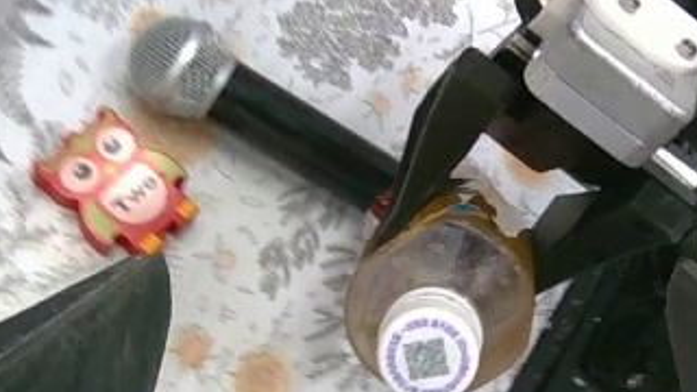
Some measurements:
**Question:** If the microphone stays put and the bottle seen at 441,299 is nudged sideways toward it, is the bottle seen at 441,299 nudged right or left?
[a] right [b] left
**Answer:** [b] left

**Question:** Does nudging the red owl toy on its right side, as the camera sees it, move it closer or farther, relative to the bottle seen at 441,299?
[a] farther [b] closer
**Answer:** [a] farther

**Question:** If this image were a map with north pointing down, which of the red owl toy or the microphone would lie further north?
[a] the microphone [b] the red owl toy
**Answer:** [b] the red owl toy

**Question:** Counting pixel columns from the left edge, does the microphone come before the middle column?
[a] no [b] yes
**Answer:** [b] yes

